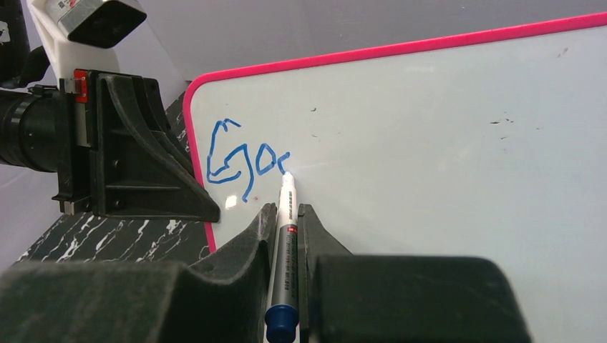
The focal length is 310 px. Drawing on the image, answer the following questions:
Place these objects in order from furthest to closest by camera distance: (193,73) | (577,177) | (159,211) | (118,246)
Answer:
(193,73)
(118,246)
(159,211)
(577,177)

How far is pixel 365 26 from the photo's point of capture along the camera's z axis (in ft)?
1.686

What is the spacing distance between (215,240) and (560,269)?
22.0 centimetres

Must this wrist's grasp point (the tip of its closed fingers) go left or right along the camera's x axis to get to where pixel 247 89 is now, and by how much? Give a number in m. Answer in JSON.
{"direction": "left", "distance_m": 0.029}

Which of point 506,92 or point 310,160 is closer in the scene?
point 506,92

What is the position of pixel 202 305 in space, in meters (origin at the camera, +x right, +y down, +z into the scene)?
(-0.013, 0.016, 0.038)

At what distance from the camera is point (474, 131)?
168mm

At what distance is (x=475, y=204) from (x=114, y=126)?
9.17 inches

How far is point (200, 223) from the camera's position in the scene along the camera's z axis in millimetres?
463

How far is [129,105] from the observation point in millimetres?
207

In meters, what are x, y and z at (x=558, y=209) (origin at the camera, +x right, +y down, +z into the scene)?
(0.135, 0.018, 0.163)

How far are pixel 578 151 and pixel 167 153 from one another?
0.810 feet

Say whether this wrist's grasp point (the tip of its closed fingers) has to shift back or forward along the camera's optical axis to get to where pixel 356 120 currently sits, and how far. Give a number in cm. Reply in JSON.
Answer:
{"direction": "forward", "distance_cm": 3.6}

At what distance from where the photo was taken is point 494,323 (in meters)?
0.030

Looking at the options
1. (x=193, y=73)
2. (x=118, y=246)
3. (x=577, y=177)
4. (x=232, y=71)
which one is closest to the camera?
(x=577, y=177)

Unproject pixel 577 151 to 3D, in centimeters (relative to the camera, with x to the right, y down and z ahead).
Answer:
(13.8, -1.2, 15.5)

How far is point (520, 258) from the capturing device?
17.4cm

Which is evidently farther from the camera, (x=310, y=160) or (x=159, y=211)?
(x=159, y=211)

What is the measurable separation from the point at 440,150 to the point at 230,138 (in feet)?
0.439

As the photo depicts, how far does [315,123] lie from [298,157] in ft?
0.083

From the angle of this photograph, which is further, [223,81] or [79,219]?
[79,219]

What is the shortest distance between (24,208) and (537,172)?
0.753 m

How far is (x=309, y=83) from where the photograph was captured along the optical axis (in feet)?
0.618

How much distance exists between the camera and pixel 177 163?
0.737 feet

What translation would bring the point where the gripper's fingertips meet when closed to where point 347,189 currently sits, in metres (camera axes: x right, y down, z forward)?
(0.035, -0.008, 0.048)

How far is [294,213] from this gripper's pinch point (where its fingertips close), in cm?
0.6

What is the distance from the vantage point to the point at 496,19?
0.426 meters
